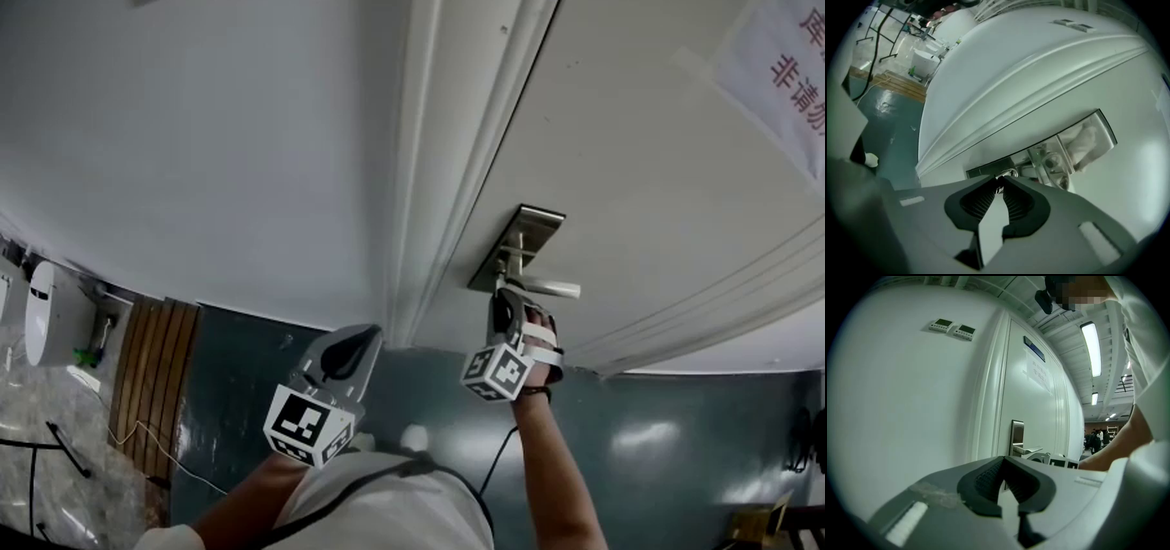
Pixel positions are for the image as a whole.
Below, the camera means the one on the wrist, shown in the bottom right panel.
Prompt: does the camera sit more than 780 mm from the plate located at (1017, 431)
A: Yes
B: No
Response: B

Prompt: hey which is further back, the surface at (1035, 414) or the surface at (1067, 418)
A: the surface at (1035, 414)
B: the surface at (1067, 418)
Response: B

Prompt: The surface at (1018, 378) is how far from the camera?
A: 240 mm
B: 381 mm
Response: B

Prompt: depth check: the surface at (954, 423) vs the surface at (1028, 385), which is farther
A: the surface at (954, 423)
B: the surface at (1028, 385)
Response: B

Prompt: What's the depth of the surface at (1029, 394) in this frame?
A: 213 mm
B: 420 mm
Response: B

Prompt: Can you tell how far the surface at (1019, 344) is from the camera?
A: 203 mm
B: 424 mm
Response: B

